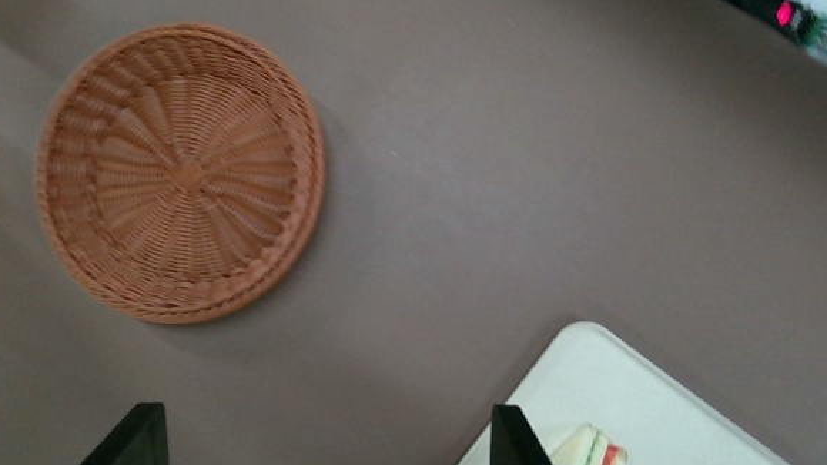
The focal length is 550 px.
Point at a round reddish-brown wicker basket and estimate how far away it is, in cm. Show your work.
Pixel: (181, 173)
Endpoints: (181, 24), (181, 323)
Span in pixels = 323 - 24 = 299 px
Actual span: about 28.9 cm
Distance = focal length * actual span / span in pixels = 550 * 28.9 / 299 = 53.2 cm
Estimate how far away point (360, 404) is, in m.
0.566
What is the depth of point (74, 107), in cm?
55.5
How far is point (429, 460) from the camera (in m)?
0.559
